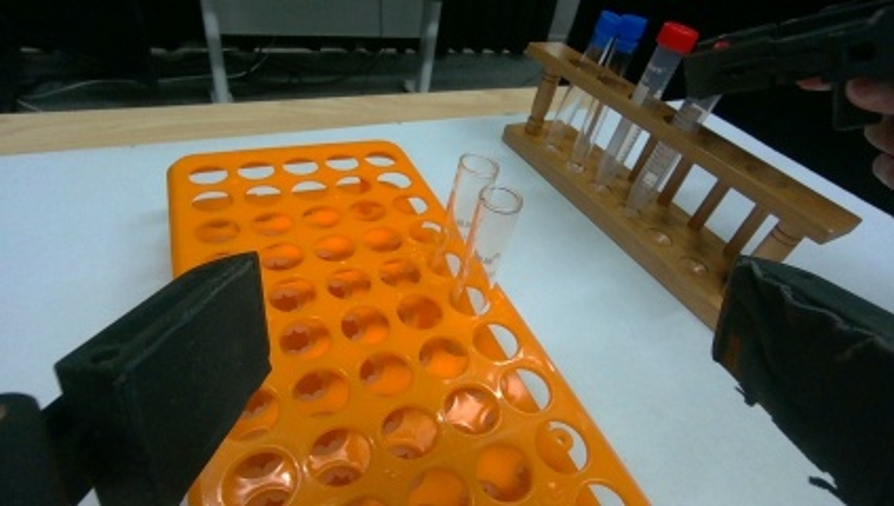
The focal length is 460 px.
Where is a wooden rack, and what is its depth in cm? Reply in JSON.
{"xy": [665, 237], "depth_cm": 31.6}
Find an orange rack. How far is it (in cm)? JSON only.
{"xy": [414, 407], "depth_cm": 15.3}
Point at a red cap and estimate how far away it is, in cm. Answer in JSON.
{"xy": [677, 36], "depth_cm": 26.9}
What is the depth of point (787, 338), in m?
0.069
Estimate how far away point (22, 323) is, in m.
0.202
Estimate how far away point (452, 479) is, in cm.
13.7
